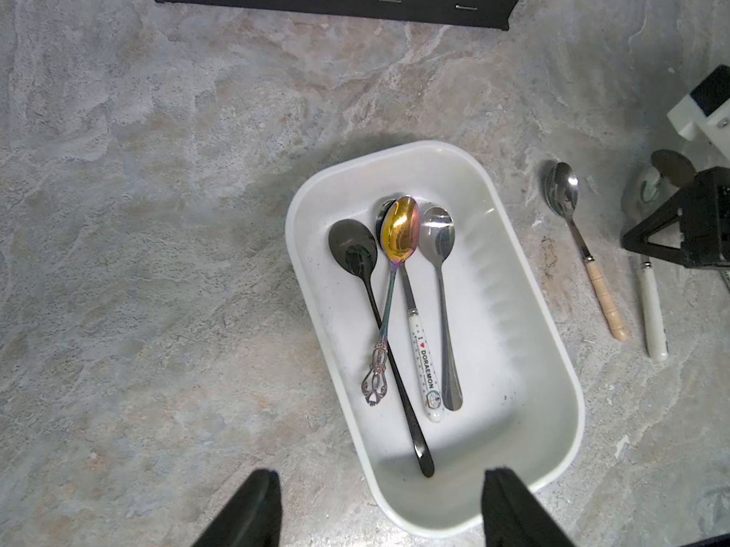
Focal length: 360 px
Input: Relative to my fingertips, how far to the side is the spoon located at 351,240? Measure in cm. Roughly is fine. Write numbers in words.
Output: left three centimetres
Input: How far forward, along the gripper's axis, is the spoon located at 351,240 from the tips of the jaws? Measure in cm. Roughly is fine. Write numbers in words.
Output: twenty-three centimetres
